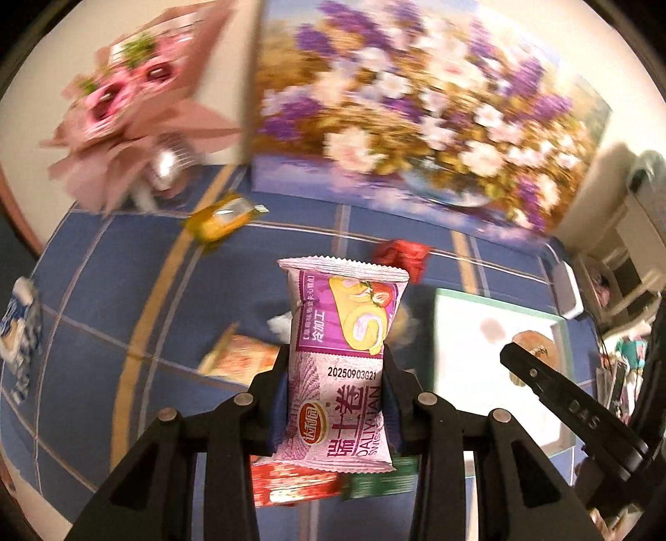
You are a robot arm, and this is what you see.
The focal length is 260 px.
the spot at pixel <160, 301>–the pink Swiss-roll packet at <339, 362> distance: 29 cm
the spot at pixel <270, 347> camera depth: 24 cm
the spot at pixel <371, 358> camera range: 10 cm
